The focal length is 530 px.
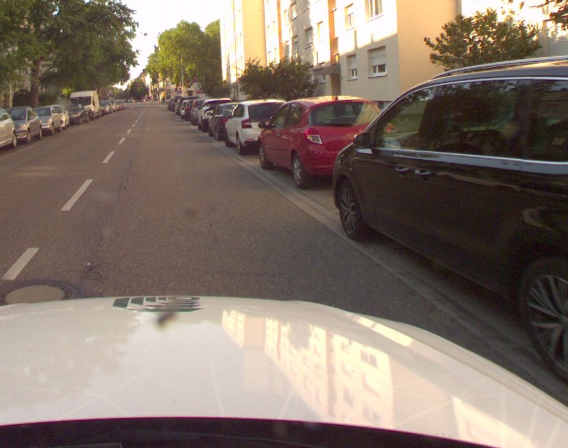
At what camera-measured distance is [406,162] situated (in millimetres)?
4767

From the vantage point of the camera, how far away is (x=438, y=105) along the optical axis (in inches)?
171

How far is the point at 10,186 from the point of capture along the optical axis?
938 cm

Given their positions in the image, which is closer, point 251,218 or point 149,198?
point 251,218

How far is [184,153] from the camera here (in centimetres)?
1546

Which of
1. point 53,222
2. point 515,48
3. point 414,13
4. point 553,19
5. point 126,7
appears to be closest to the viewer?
point 53,222

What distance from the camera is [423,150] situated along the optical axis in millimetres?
4652

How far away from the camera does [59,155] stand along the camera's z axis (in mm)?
14848

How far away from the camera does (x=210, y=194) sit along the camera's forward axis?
887 centimetres

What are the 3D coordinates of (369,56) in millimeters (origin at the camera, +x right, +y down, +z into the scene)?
(4169, -8227, 27334)

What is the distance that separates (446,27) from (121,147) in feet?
40.1

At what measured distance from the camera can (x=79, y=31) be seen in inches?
1638

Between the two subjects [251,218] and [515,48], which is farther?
[515,48]

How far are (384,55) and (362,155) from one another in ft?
71.4

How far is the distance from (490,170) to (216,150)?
13.3m

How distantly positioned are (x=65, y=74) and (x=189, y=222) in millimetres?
58127

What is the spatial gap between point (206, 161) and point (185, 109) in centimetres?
2760

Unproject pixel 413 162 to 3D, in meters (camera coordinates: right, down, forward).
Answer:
(0.99, -0.51, 4.68)

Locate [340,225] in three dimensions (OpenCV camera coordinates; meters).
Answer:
(0.60, -0.01, 6.89)

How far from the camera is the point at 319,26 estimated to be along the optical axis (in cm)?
3623

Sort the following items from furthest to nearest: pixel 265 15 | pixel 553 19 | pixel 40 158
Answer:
pixel 265 15
pixel 40 158
pixel 553 19

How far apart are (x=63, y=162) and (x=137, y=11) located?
3465 cm

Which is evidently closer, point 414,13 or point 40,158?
point 40,158
